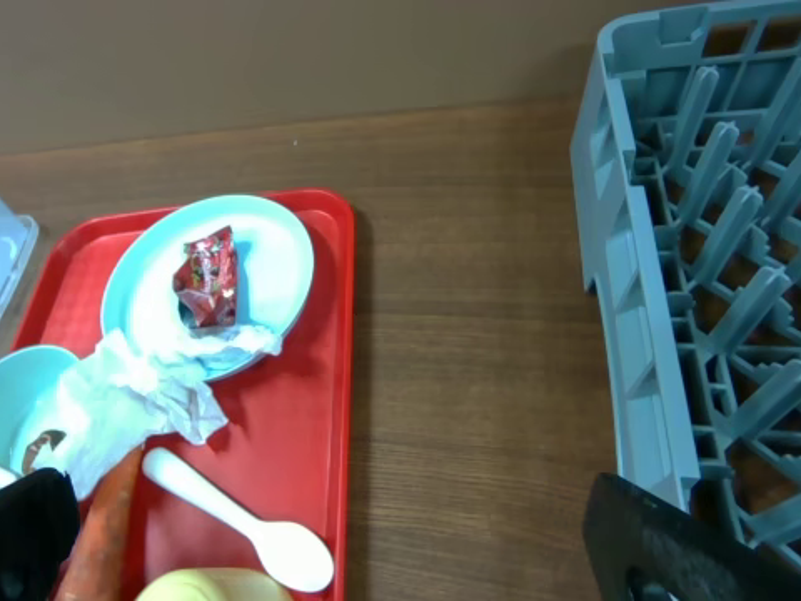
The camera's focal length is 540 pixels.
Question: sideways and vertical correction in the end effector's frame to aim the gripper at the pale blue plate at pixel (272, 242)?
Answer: 47 mm to the left and 76 mm down

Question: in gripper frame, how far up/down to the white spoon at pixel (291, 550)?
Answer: 197 mm down

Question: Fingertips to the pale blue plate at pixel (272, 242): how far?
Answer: approx. 376 mm

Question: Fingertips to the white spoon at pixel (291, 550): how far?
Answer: approx. 253 mm

